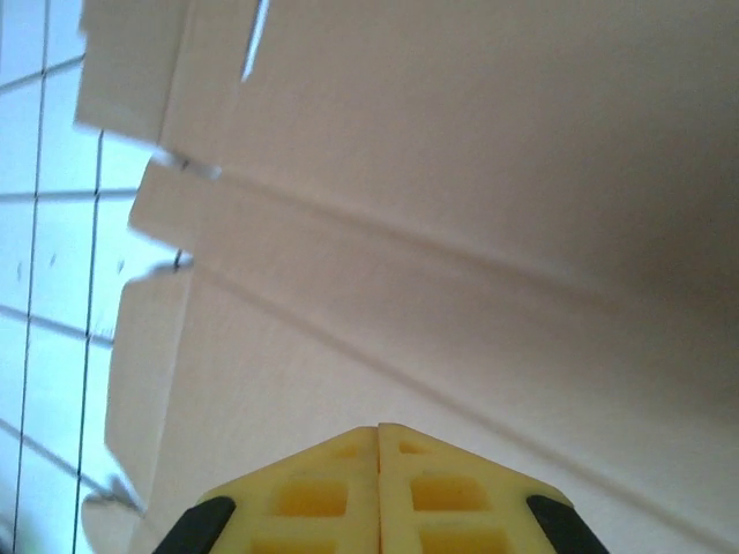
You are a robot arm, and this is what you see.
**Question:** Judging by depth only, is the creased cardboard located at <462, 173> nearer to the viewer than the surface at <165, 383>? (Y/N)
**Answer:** Y

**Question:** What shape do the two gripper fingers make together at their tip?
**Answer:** A blunt, triangular point

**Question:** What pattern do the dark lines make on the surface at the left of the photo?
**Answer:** The dark lines form a grid.

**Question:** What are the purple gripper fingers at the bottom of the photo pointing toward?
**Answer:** The gripper fingers are yellow, not purple; they point toward the cardboard.

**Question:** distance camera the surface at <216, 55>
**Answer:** 0.248 m

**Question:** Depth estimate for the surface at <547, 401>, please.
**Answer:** 0.147 m

